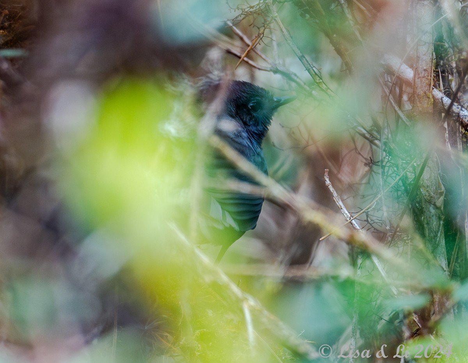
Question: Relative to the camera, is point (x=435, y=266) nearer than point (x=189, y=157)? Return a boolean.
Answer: True

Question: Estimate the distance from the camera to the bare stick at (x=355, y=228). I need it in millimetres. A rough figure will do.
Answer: 233 mm.

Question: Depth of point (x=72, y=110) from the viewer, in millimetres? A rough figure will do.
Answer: 268 mm.

